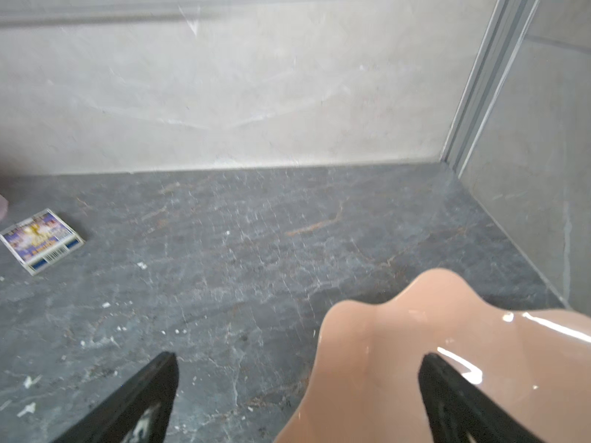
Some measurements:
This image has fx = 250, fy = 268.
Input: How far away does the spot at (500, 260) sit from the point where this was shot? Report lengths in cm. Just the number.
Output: 29.6
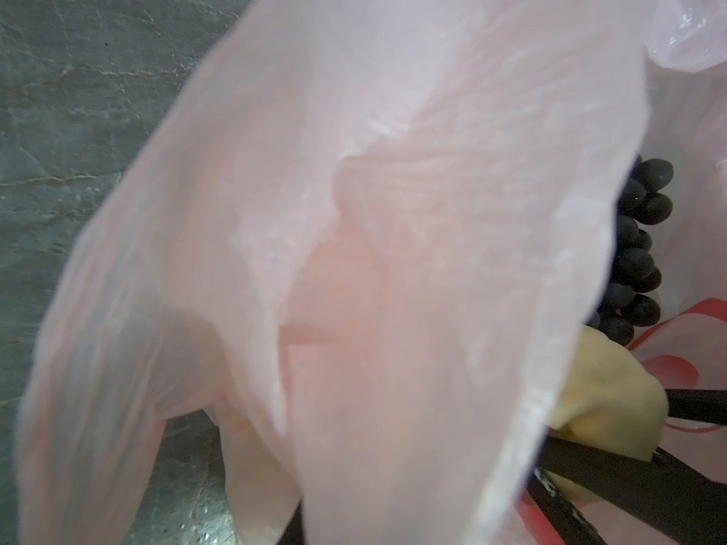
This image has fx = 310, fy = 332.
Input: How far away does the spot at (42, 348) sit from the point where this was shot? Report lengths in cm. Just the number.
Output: 9.8
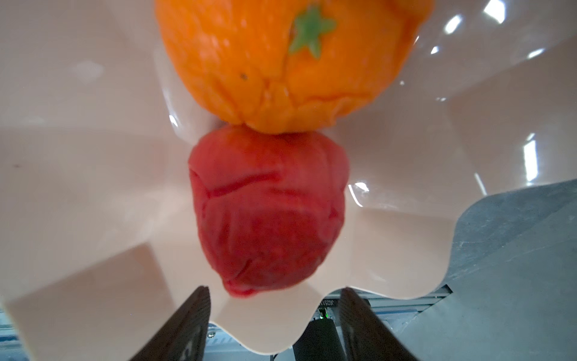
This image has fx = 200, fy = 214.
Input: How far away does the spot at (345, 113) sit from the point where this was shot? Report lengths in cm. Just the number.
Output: 6.2
